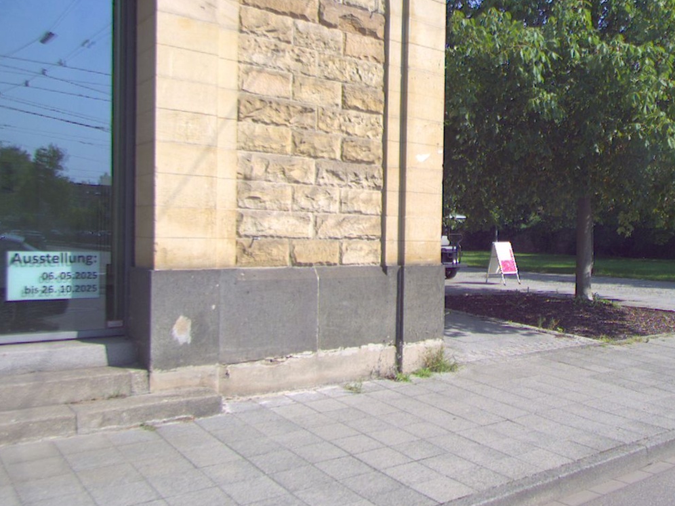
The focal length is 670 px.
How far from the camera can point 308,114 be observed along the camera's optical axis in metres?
6.09

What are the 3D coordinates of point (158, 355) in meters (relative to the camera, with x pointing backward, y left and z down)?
(-5.28, 1.31, 0.74)

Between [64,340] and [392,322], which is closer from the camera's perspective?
[64,340]

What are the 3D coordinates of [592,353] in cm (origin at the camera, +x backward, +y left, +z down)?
(-758, -299, 115)

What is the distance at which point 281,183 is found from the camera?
5.99 metres

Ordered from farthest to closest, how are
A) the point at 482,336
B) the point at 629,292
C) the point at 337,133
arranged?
the point at 629,292, the point at 482,336, the point at 337,133

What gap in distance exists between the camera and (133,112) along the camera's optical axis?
5.77 m

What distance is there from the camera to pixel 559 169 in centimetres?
995

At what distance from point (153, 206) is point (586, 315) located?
7.45 m

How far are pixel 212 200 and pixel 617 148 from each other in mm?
7866

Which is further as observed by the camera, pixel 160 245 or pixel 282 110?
pixel 282 110

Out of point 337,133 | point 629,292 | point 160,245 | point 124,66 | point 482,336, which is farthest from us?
point 629,292

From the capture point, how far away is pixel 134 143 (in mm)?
5763

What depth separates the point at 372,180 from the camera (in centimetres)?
649

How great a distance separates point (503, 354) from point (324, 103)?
3.42 metres

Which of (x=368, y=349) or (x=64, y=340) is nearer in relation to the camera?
(x=64, y=340)

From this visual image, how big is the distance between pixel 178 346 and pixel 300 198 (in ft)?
5.22

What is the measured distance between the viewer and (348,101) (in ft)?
20.7

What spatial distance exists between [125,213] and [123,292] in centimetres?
63

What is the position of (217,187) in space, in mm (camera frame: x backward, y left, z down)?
(-5594, 941, -507)

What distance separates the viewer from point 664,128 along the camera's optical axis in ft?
28.7

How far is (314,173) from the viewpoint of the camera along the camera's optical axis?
6.16 meters

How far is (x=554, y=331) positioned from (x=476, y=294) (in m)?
4.90
